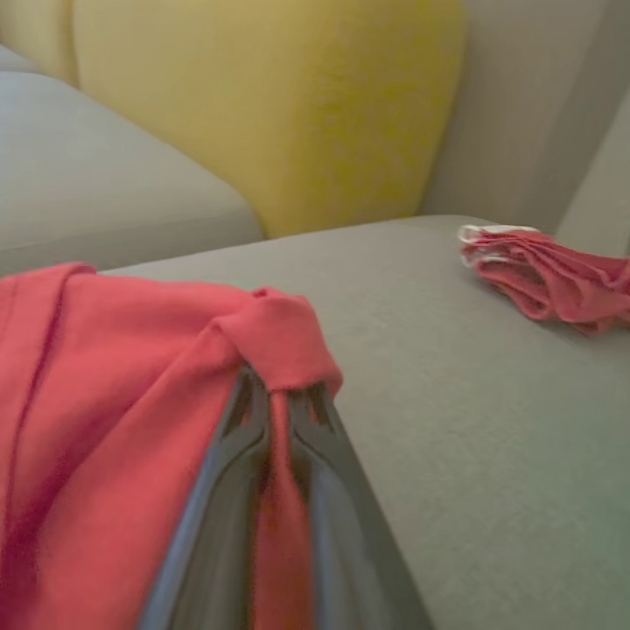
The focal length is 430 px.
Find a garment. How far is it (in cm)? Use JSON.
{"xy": [568, 285], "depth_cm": 35.3}
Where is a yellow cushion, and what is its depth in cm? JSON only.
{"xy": [291, 88], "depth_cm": 59.3}
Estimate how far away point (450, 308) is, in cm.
37.7
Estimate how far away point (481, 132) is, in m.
0.705
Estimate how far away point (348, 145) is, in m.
0.621
